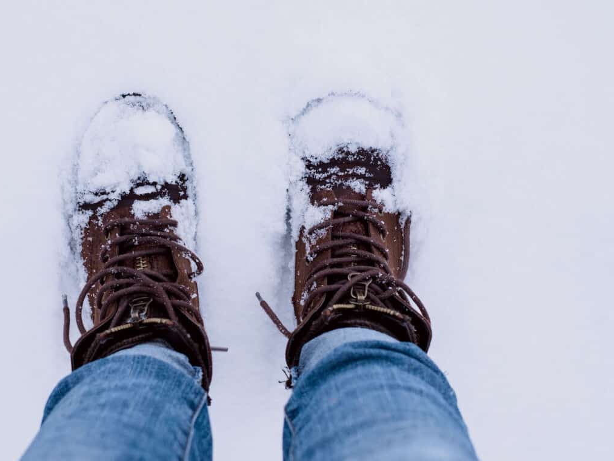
Query: Let me know the depth of the brown leather boot located at 137,236. In centimetres, please.
Result: 64.5
Query: Let me know the depth of the lace end located at 66,324. In centimetres, please.
Result: 64.9
Query: Let me know the depth of point 586,377. In centimetres, please.
Result: 75.1
Query: Let me know the depth of point 156,27. In centimetres, please.
Result: 67.7
Query: Let me know the depth of point 445,347. In centimetres, please.
Result: 73.0
Query: Let me know the depth of point 560,150. In centimetres, please.
Result: 71.2
Query: What's the length of the vector from the brown leather boot located at 137,236 to the lace end located at 66,324? In centimetres, please.
Result: 10.1
